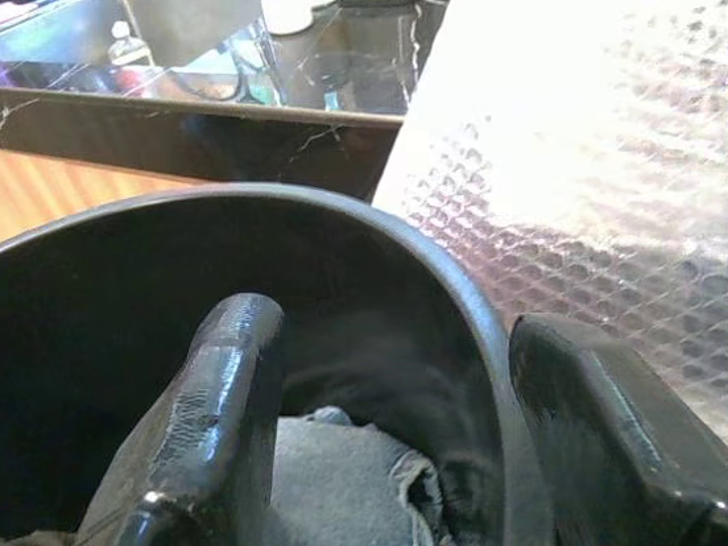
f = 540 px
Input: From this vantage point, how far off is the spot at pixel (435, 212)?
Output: It's roughly 233 mm from the lens.
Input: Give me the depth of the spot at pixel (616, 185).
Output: The camera is 180 mm from the spot at pixel (616, 185).
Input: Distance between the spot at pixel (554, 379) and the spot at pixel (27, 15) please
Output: Roughly 1245 mm in a straight line.
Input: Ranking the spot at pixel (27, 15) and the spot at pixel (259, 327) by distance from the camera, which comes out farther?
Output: the spot at pixel (27, 15)
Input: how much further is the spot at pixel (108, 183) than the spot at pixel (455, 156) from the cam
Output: Approximately 578 mm.
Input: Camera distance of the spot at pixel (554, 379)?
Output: The spot at pixel (554, 379) sits about 85 mm away.
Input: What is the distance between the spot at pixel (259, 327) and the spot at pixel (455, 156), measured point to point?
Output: 159 mm
